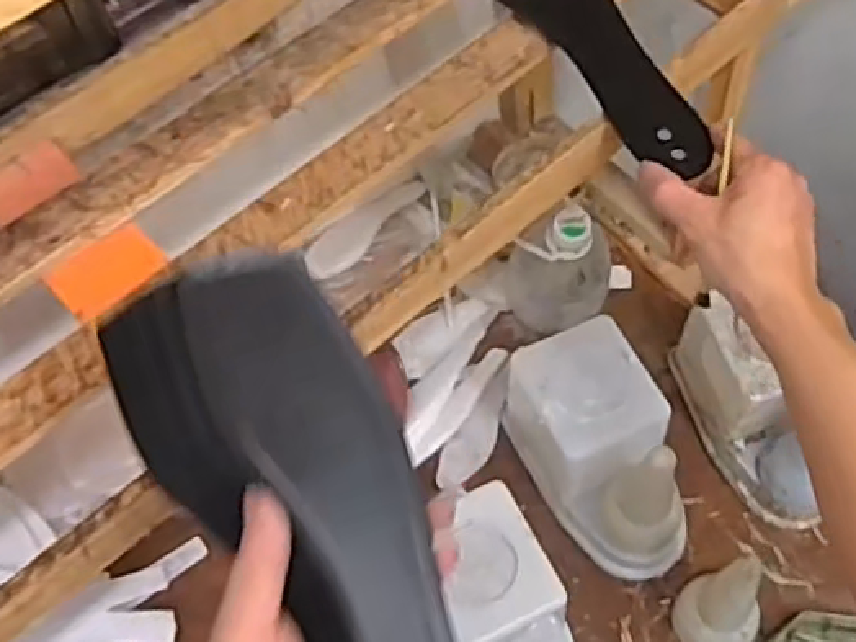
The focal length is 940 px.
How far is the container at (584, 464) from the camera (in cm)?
79.4
